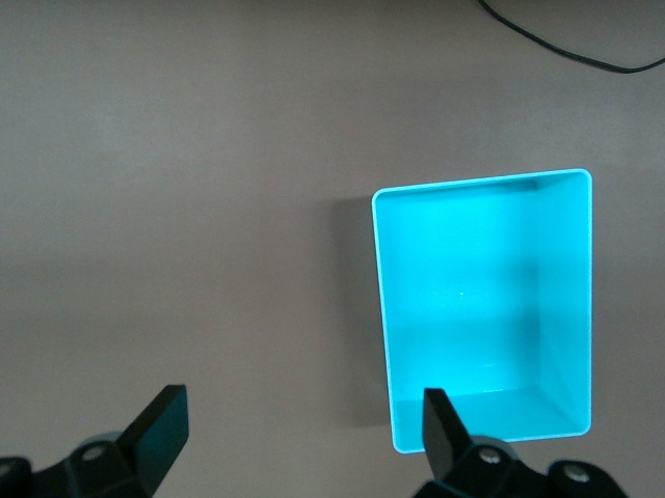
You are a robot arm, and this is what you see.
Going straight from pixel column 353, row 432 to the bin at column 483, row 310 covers 251 millimetres.
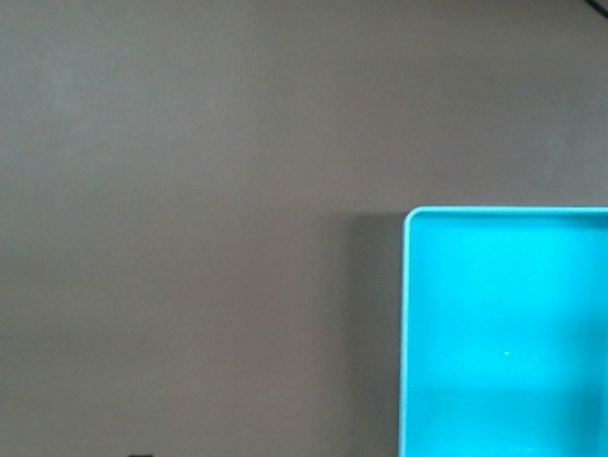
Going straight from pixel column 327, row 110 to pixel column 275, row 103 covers 51 millimetres.
